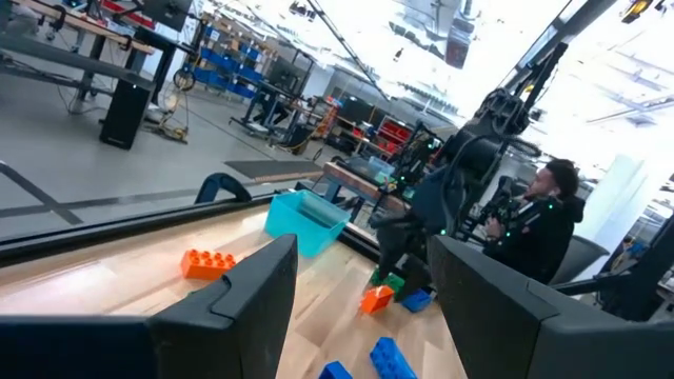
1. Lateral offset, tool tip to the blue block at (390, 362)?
4.9 cm right.
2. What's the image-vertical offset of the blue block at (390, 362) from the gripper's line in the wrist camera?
27.3 cm down.
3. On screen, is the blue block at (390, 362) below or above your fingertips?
Below.
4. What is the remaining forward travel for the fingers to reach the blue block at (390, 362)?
21.4 cm.
